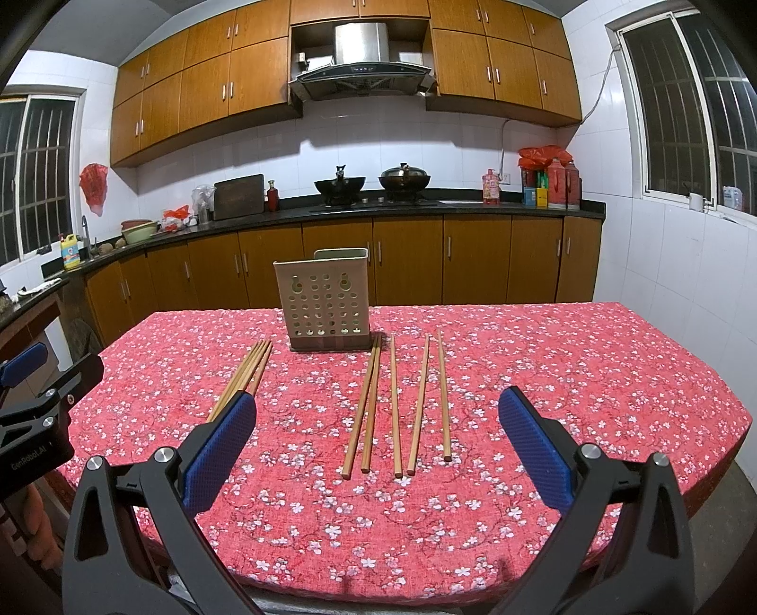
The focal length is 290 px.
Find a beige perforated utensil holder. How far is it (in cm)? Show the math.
Location: (327, 305)
Edge pixels: (320, 250), (334, 351)
Size in pixels = √((334 - 320)² + (351 - 250)²) = 102 px
Real size ≈ 15.9 cm
Depth = focal length × real size / size in pixels = 290 × 15.9 / 102 = 45.2 cm
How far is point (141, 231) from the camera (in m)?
1.66
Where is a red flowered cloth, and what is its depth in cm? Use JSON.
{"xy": [567, 378], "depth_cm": 33.3}
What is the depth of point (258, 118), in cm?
156.8
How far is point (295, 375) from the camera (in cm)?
38.4
